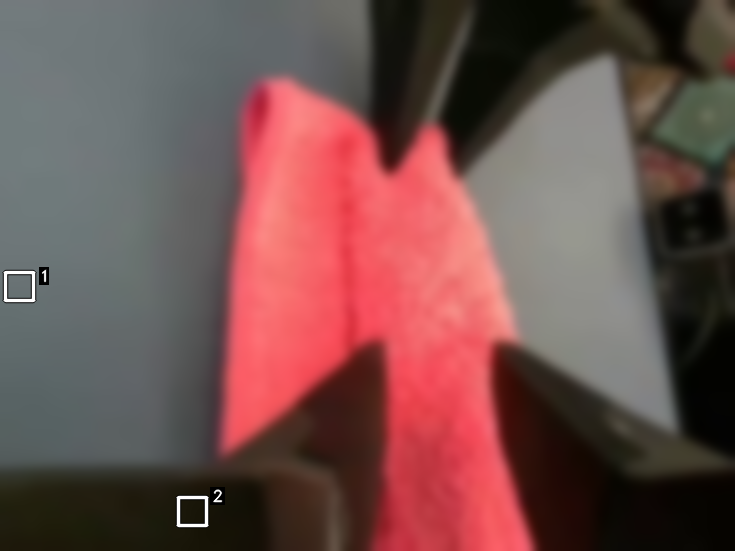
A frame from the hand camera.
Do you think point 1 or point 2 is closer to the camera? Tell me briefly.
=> point 2
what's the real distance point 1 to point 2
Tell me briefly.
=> That's roughly 95 mm.
